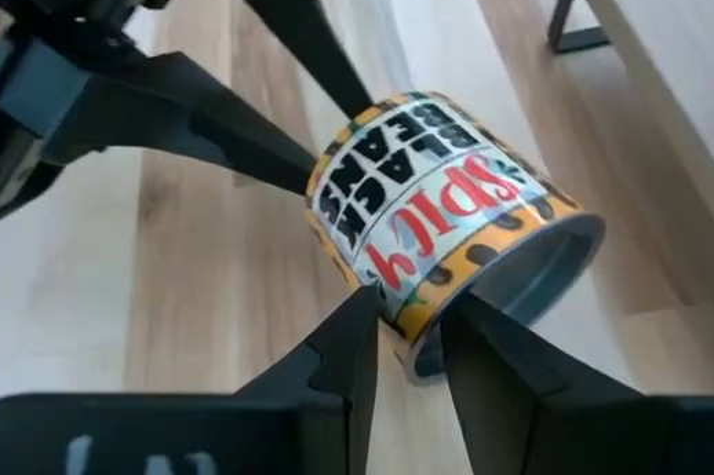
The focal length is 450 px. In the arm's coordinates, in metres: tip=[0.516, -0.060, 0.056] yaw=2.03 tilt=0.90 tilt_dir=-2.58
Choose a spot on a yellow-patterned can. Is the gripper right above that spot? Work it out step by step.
Yellow-patterned can: pixel (441, 220)
Going straight down, the gripper lands at: (413, 307)
Gap right in the image ≈ 0.008 m
Gap up in the image ≈ 0.012 m
Image right, in the arm's axes = (cos(yaw), sin(yaw)) = (cos(2.03), sin(2.03)) = (-0.443, 0.896)
Image up, in the arm's axes = (-sin(yaw), cos(yaw)) = (-0.896, -0.443)
Move = gap right × image right + gap up × image up = 0.008 × (-0.443, 0.896) + 0.012 × (-0.896, -0.443) = (-0.014, 0.002) m
New position = tip + move = (0.516, -0.060) + (-0.014, 0.002) = (0.502, -0.058) m
Length of the move = √((-0.014)² + 0.002²) = 0.014 m
Lined up (within 0.02 m)? 0.014 < 0.02, so yes
